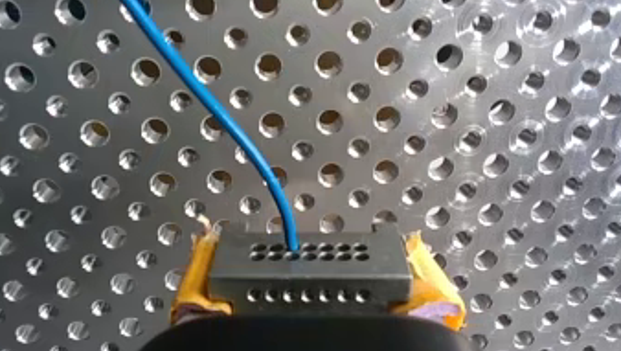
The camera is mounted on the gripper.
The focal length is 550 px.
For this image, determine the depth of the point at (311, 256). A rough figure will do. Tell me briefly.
Depth: 12 cm.
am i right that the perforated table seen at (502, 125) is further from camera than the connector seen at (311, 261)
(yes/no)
yes
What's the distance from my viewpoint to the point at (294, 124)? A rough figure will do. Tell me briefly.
Estimated at 19 cm.
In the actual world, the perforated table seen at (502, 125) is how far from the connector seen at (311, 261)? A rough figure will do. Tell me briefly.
Somewhere around 11 cm.
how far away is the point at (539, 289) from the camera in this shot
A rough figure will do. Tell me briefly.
The point at (539, 289) sits about 23 cm away.
